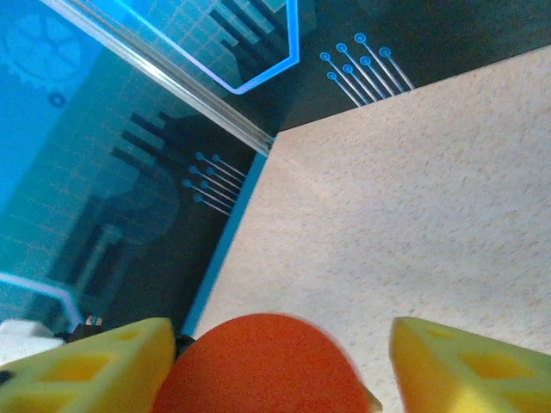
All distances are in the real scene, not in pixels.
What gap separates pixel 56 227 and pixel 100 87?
0.292 metres

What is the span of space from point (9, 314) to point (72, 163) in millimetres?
289

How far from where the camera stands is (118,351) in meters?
0.070

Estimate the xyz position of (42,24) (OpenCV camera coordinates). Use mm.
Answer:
(-438, -348, 625)

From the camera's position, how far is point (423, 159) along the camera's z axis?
1.530 ft

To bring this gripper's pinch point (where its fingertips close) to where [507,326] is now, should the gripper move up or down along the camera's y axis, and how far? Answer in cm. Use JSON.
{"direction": "down", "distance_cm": 7.3}

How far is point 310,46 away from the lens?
55.0cm

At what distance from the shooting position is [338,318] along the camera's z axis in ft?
1.481

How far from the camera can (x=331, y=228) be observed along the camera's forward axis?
0.543 meters

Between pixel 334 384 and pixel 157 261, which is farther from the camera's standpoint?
pixel 157 261

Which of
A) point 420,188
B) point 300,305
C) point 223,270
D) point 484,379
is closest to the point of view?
point 484,379

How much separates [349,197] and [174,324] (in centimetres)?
49.9

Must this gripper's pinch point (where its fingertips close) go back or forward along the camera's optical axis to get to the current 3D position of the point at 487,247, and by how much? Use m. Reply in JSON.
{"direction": "forward", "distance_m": 0.258}

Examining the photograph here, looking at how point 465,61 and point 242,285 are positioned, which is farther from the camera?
point 242,285

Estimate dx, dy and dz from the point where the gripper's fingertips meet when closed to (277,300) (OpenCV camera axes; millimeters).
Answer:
(0, 117, 469)

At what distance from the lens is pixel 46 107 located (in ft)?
2.048

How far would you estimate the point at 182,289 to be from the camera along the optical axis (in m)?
0.773

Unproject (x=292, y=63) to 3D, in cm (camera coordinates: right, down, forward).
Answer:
(2.8, -26.3, 60.2)

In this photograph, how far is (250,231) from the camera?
0.725 metres

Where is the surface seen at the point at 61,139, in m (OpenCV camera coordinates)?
(-0.411, -0.134, 0.637)

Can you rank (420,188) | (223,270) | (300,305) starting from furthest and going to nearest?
(223,270), (300,305), (420,188)

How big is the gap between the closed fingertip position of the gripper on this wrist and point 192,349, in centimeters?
2.4

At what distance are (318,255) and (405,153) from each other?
0.204 metres

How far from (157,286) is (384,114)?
580 mm

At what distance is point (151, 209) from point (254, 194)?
23.1 cm

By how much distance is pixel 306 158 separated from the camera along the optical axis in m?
0.690

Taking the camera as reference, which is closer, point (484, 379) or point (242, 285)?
point (484, 379)
